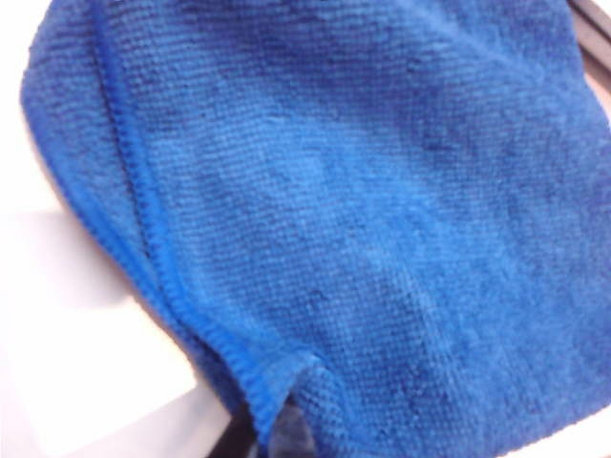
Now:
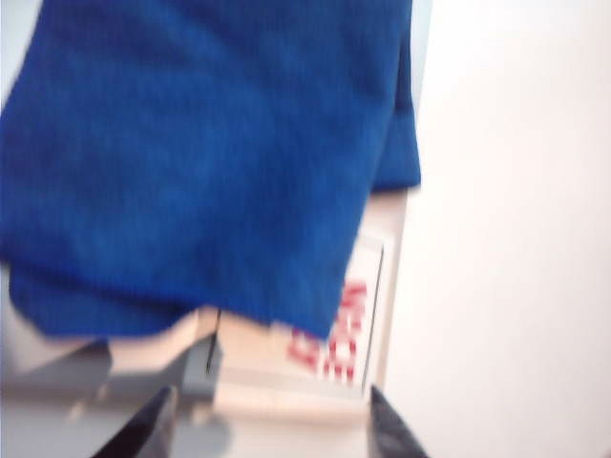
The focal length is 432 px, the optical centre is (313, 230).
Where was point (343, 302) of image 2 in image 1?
out of view
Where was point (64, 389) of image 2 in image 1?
out of view
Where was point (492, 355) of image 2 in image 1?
out of view
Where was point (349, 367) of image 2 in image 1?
out of view
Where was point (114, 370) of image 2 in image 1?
out of view
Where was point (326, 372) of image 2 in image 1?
out of view
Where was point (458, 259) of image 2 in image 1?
out of view
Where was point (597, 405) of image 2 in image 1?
out of view
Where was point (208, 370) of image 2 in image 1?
out of view
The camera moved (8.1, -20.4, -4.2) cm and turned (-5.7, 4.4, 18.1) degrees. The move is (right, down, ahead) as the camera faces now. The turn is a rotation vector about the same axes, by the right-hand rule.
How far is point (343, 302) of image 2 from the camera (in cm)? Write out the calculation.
Same point in image 1: out of view, so can't triangulate
Depth ≈ 21.6 cm
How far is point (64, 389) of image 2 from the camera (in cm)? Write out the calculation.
Same point in image 1: out of view, so can't triangulate
Depth ≈ 18.6 cm
